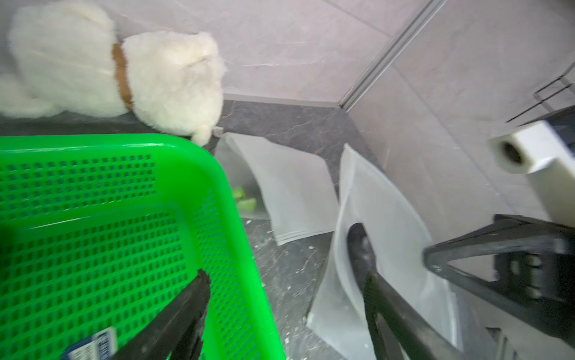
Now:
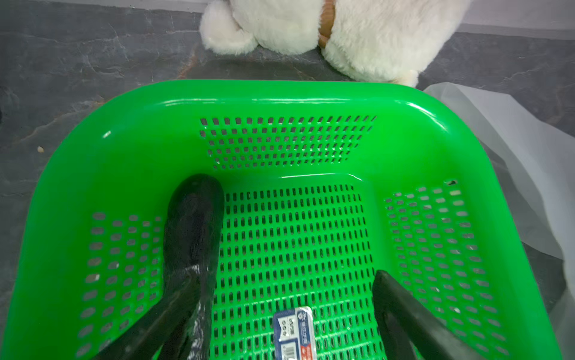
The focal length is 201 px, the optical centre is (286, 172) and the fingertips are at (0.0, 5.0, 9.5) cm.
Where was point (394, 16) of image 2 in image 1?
[172, 93]
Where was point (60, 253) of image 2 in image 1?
out of view
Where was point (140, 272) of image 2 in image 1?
out of view
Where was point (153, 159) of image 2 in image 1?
out of view
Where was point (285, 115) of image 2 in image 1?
[54, 160]
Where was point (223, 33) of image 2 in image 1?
[14, 100]
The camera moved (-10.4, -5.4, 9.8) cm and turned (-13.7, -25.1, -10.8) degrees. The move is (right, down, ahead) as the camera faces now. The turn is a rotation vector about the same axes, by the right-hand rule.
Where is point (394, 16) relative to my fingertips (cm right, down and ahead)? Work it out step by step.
In image 1: (172, 93)
Lens distortion: small
Corrected for the turn = (172, 93) rotated by (13.7, 25.1, 10.8) degrees = (283, 32)
Parallax in x = 283 - 394 = -111 px
Pixels from centre = 283 - 286 = -3 px
Depth = (focal length * move right - pixels from centre * move ahead) / parallax = (201 * (-10.4) - (-3) * 9.8) / (-111) = (-2090.4 - (-29.4)) / (-111) = -2061 / (-111) = 18.6 cm
Right of the camera ≈ 10.0 cm
Down from the camera ≈ -13.5 cm
From the fingertips = (right, down, depth) - fingertips = (10.0, -13.5, 18.6) - (0.0, 5.0, 9.5) = (10.0, -18.5, 9.1) cm
Between the fingers? no
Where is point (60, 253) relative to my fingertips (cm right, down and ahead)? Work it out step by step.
In image 1: out of view, so can't triangulate
Estimated depth ≈ 9.3 cm
Right of the camera ≈ -10.4 cm
Down from the camera ≈ 3.5 cm
From the fingertips = (right, down, depth) - fingertips = (-10.4, 3.5, 9.3) - (0.0, 5.0, 9.5) = (-10.4, -1.5, -0.2) cm
Between the fingers? no
